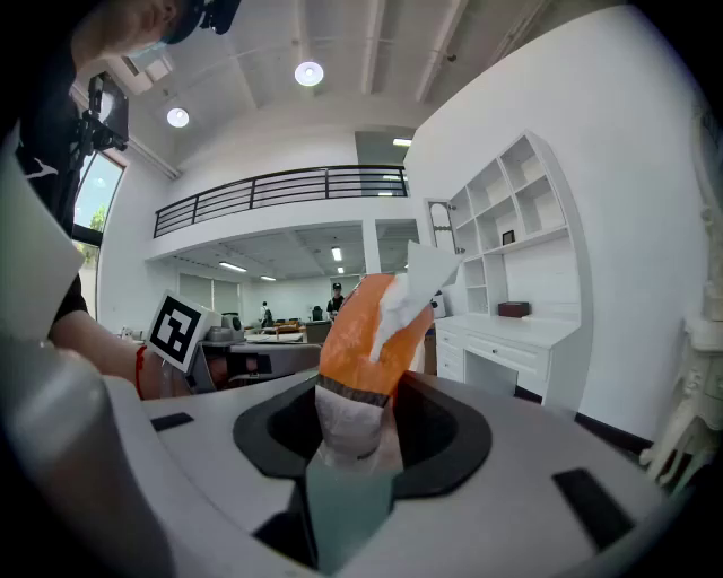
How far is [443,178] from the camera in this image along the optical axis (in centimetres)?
180.5

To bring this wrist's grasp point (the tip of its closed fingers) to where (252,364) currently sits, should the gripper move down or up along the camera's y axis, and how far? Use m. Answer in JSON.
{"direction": "down", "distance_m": 0.029}

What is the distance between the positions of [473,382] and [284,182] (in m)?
4.041

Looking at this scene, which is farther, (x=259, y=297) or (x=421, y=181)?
(x=259, y=297)

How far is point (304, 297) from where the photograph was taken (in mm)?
5787

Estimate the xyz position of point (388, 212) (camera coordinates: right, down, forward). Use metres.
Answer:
(0.432, -1.305, 2.818)

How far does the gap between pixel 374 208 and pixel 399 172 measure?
44.90 inches

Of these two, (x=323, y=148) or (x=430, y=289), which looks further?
(x=323, y=148)

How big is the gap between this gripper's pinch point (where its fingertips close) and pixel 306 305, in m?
6.042

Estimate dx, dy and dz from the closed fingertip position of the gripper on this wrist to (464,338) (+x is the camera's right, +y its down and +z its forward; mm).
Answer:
(684, 285, 910)

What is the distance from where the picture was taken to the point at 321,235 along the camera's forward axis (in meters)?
3.534

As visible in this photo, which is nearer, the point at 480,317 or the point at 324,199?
the point at 480,317

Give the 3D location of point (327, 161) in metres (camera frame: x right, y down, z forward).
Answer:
(-0.714, -2.485, 2.892)

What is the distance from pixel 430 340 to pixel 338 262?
396.0 cm

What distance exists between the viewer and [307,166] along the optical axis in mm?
2852

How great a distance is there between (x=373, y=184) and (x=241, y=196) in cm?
263.7

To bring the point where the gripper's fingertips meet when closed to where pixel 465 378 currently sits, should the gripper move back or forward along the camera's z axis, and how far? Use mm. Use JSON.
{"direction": "forward", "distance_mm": 905}

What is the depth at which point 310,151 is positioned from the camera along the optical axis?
9.311 feet

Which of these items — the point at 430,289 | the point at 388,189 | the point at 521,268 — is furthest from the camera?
the point at 388,189

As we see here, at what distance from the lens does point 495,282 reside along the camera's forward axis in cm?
118.7

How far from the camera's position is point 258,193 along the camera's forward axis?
2778 millimetres

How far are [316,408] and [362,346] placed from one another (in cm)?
4.7

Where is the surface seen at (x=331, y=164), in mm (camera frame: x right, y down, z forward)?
(-623, -2431, 2905)

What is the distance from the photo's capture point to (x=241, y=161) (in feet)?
8.723

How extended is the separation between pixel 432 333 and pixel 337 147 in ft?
12.396

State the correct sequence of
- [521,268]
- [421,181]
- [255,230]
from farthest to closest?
[255,230] > [421,181] > [521,268]

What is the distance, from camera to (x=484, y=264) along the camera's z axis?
1194mm
